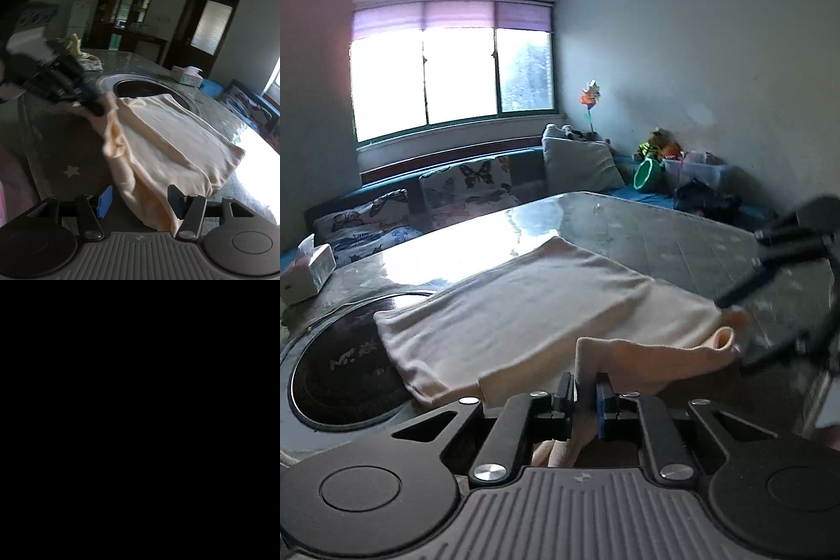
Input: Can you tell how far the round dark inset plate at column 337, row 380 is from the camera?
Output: Estimated at 9.9 in.
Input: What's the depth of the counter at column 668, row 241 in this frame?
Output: 18.6 in.
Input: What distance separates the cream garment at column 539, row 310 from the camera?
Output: It's roughly 12.8 in from the lens.
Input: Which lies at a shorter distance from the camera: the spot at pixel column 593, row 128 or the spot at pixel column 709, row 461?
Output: It looks like the spot at pixel column 709, row 461 is nearer.
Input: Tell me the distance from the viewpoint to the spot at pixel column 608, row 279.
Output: Around 14.4 in.
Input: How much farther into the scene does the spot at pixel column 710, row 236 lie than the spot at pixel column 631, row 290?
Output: 6.3 in behind.
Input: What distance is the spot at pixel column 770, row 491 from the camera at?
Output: Roughly 1.6 in.
